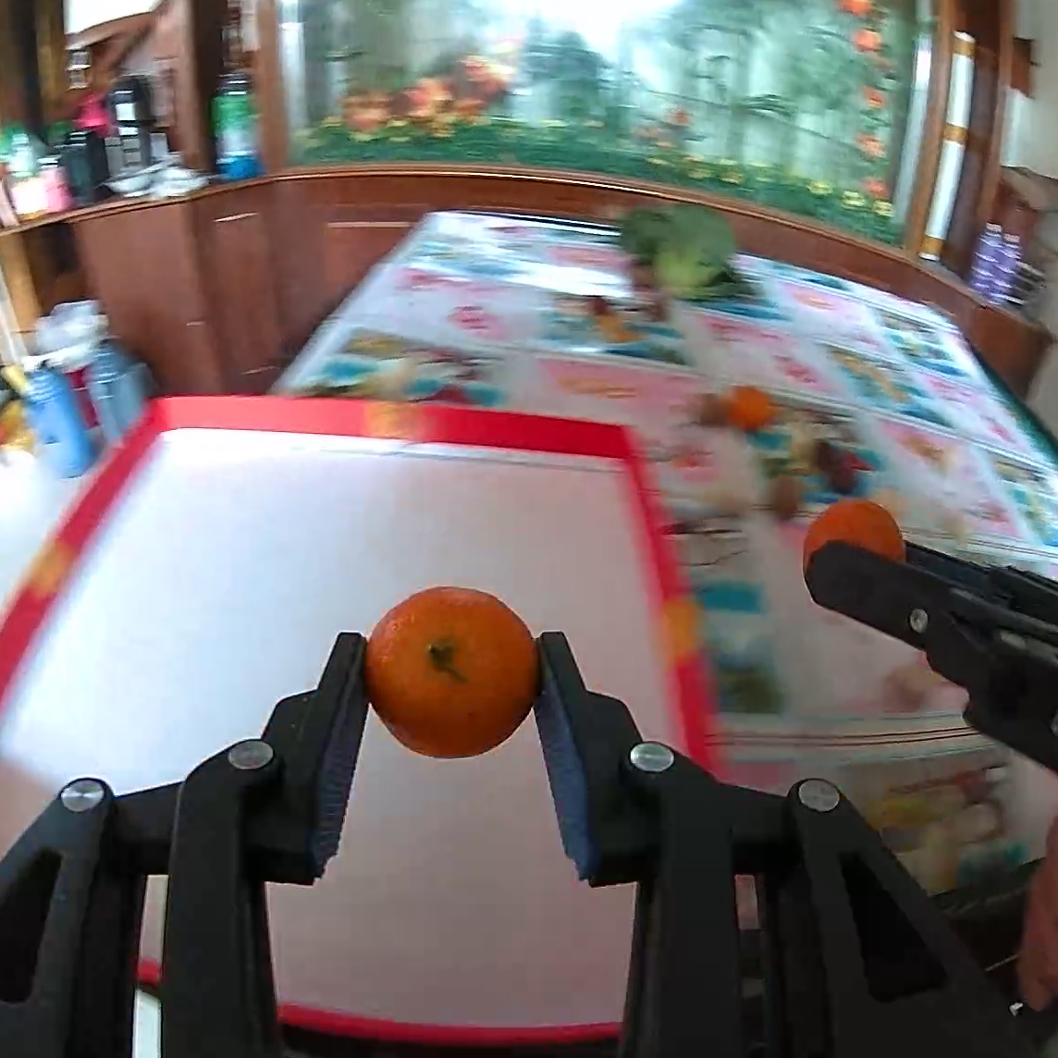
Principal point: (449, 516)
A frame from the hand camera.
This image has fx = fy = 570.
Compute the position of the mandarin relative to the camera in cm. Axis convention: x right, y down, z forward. (0.1, 3.1, 9.8)
